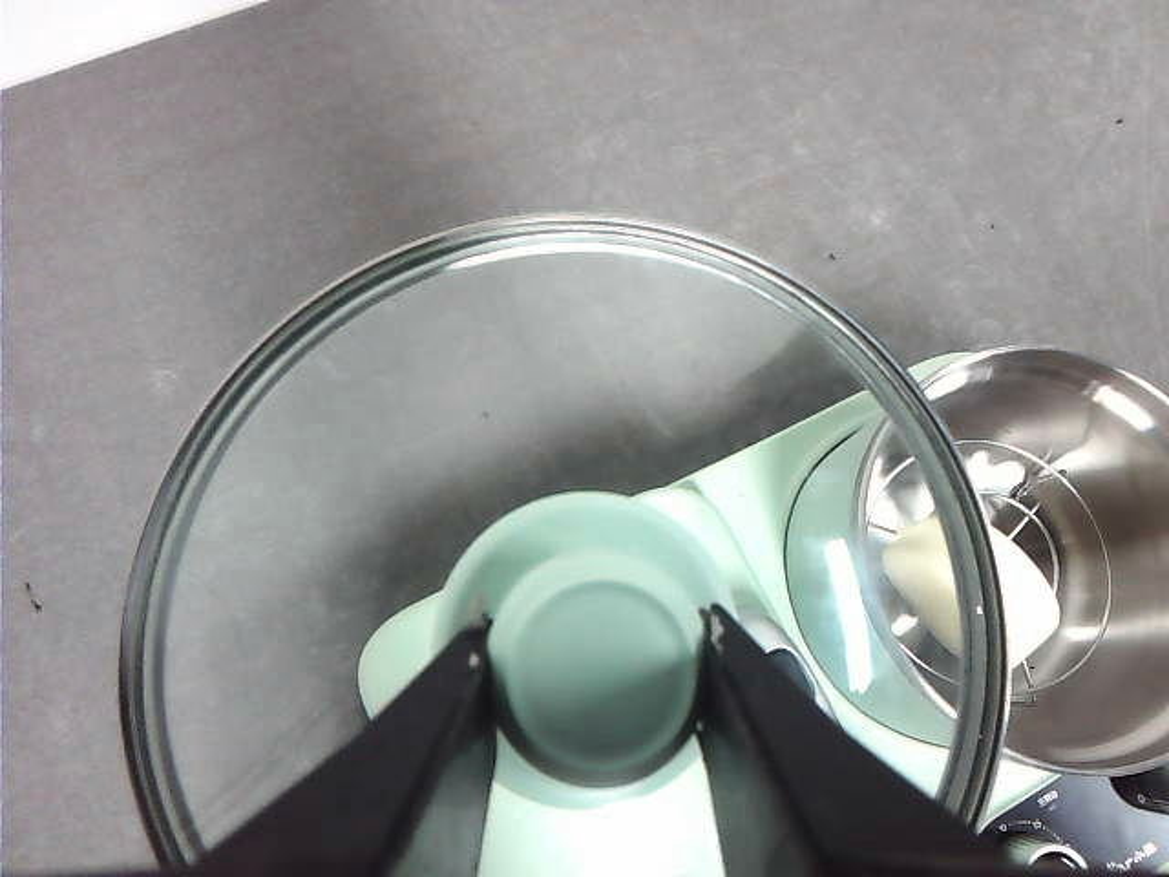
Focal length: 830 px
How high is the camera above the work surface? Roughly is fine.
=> It's 43 cm up.
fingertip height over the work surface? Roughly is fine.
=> The tips are 30 cm up.
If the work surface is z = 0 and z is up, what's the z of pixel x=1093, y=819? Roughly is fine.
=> Its height is 6 cm.
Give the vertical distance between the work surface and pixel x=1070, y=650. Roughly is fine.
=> It's 6 cm up.
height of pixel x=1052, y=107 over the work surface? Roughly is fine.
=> Its height is 0 cm.
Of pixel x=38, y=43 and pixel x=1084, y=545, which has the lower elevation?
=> It's pixel x=38, y=43.
